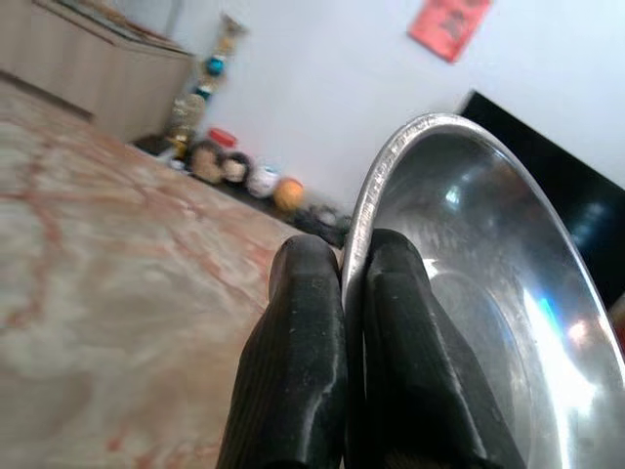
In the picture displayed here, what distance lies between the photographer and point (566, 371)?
0.200 metres

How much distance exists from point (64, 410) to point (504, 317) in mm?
282

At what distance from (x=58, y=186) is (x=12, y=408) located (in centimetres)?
34.4

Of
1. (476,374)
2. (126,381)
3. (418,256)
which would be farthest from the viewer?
(126,381)

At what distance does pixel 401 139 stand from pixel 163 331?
0.335 metres

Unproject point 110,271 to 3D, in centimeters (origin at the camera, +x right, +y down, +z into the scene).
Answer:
(-21.5, 4.3, 41.3)

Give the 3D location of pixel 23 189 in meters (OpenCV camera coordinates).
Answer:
(-0.348, -0.049, 0.468)

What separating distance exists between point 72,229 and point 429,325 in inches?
18.96

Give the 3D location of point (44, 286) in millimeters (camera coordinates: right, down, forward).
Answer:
(-242, 50, 350)

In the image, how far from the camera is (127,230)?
499 mm

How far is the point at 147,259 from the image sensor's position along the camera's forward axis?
0.466 meters

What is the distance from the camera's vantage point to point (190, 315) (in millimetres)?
415

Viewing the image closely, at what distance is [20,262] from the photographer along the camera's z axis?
361 mm

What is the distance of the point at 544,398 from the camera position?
0.194 m

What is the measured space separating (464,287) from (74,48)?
931 millimetres

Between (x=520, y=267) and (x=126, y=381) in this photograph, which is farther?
(x=126, y=381)

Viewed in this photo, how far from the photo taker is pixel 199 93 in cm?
133.7

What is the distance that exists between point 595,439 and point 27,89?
3.478 feet

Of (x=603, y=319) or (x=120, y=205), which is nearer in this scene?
(x=603, y=319)

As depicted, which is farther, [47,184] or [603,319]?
[47,184]

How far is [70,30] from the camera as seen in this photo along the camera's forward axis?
797mm

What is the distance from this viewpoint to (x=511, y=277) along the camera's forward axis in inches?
8.04

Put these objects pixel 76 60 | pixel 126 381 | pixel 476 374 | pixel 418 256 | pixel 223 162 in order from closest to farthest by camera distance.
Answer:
pixel 476 374 < pixel 418 256 < pixel 126 381 < pixel 76 60 < pixel 223 162
